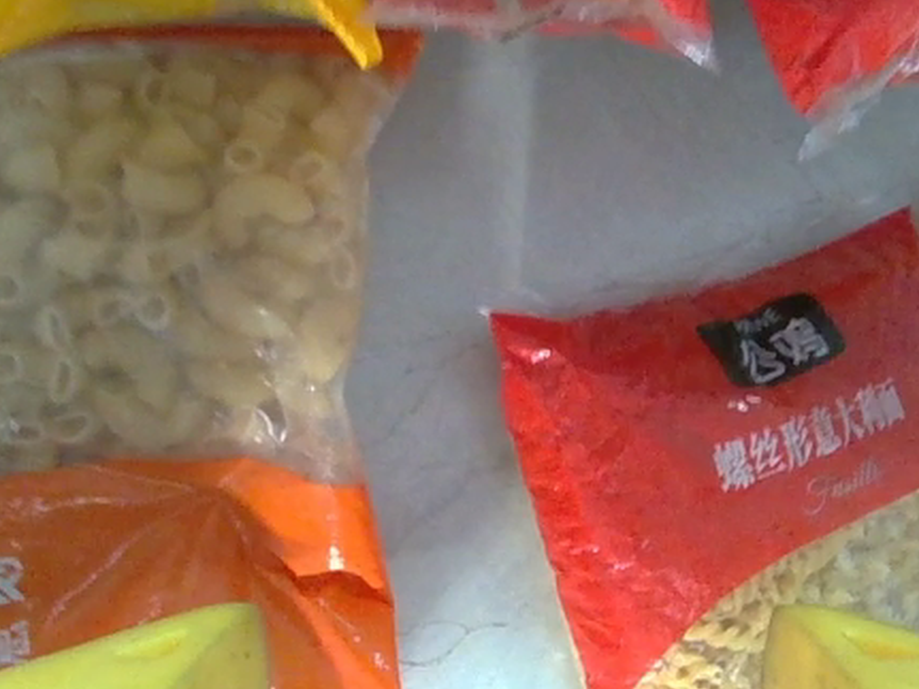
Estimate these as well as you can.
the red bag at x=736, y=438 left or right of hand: right
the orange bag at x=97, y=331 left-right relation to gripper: left
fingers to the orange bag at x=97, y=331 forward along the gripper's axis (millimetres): 95
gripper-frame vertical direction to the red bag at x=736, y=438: down
